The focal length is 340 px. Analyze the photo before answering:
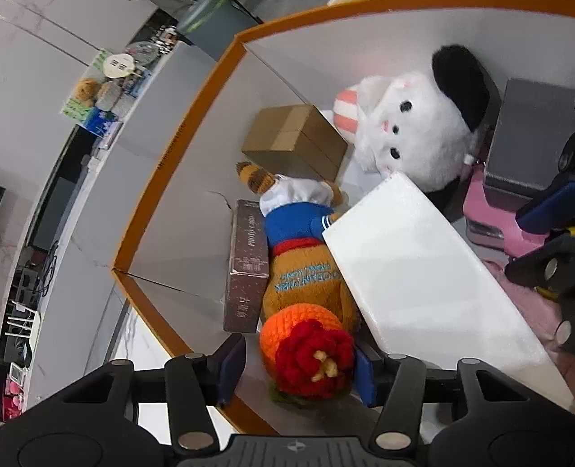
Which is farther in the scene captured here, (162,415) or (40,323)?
(40,323)

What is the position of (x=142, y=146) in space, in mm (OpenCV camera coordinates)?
(-672, -415, 1434)

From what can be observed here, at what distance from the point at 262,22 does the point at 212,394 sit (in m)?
1.972

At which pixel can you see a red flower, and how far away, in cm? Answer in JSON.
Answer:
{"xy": [308, 349], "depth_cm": 11.1}

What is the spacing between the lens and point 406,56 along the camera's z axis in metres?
0.167

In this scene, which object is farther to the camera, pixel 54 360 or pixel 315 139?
pixel 54 360

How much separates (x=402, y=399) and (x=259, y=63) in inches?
10.41

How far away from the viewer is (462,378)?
0.077 metres

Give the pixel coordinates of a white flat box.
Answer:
(421, 273)

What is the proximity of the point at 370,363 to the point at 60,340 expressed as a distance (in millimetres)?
1774

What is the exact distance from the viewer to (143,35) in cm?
146.2

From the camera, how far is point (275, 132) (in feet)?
0.837

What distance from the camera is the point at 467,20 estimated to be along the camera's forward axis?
4.86 inches

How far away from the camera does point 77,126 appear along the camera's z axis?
4.633ft

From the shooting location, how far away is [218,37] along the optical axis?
3.811ft

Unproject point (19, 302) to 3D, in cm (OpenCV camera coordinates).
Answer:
(-142.4, 32.4, 133.6)

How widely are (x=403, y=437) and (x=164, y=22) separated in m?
2.023

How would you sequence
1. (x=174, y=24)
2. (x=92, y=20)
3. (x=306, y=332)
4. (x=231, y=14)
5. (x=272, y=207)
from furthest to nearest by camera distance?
(x=174, y=24) > (x=92, y=20) > (x=231, y=14) > (x=272, y=207) > (x=306, y=332)

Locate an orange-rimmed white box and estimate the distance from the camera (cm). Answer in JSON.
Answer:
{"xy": [187, 133], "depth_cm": 25.2}

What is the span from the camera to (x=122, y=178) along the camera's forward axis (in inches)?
55.68
